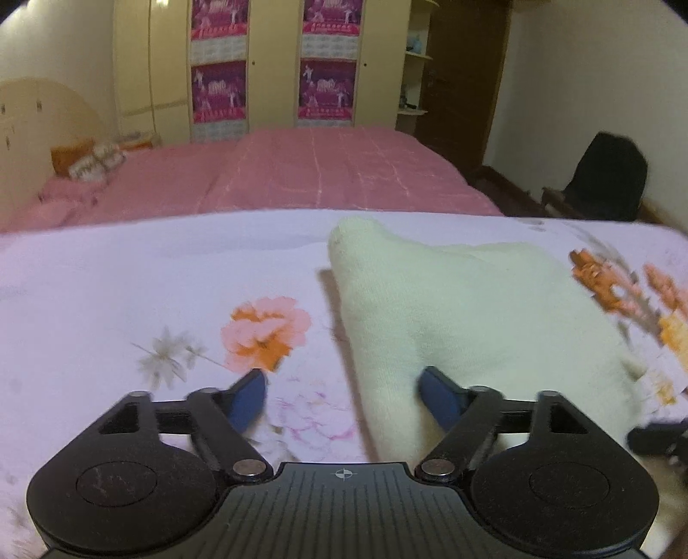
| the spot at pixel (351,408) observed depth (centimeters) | 15.2 |
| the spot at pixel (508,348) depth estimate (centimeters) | 15.8 |
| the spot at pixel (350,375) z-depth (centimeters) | 16.9 |
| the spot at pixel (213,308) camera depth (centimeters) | 19.3 |
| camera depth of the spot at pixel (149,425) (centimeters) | 7.0 |
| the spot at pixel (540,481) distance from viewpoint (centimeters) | 5.2 |
